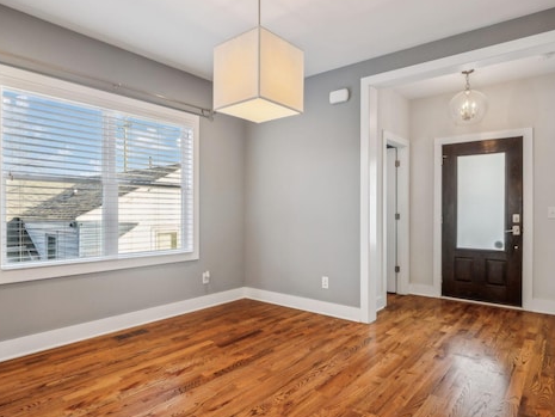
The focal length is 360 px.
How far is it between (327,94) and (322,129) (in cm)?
39

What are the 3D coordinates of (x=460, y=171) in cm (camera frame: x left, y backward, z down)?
(-246, -484, -50)

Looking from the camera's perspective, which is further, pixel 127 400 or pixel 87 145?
pixel 87 145

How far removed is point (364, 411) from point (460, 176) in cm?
373

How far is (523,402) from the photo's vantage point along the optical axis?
222 centimetres

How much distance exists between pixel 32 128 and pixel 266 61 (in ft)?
7.03

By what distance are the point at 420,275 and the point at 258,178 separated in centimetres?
270

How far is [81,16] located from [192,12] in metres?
0.93

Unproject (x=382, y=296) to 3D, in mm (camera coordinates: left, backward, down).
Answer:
(-1304, -4462, 1095)

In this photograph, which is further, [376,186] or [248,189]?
[248,189]

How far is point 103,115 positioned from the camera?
3.50m

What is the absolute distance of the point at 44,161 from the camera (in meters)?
3.09

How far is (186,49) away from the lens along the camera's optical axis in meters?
3.61

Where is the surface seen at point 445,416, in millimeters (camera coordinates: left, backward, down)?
(-972, -2070, 1198)

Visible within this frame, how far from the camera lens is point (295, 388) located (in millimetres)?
2392

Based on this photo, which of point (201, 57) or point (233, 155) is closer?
point (201, 57)

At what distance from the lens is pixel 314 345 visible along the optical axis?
10.3 feet

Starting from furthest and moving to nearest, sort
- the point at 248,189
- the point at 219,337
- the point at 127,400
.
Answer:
the point at 248,189 → the point at 219,337 → the point at 127,400

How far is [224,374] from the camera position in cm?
260

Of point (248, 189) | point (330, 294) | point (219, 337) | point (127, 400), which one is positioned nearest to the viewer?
point (127, 400)

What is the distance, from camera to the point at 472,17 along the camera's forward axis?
9.68 ft

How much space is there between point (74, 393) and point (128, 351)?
70 cm

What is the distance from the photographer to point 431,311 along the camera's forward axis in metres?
4.28
